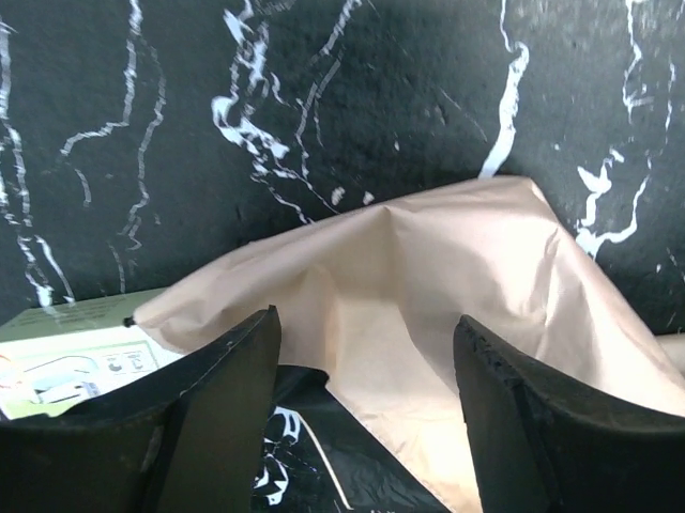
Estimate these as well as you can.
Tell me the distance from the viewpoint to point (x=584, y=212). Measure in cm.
Approximately 16.4 centimeters.
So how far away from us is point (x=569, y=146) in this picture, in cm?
Approximately 15.5 centimeters.
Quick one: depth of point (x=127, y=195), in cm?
Approximately 19.5 centimeters.
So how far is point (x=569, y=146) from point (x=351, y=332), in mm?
Approximately 99 millimeters.
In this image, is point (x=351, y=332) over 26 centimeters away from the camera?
No.
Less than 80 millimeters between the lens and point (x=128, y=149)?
No.
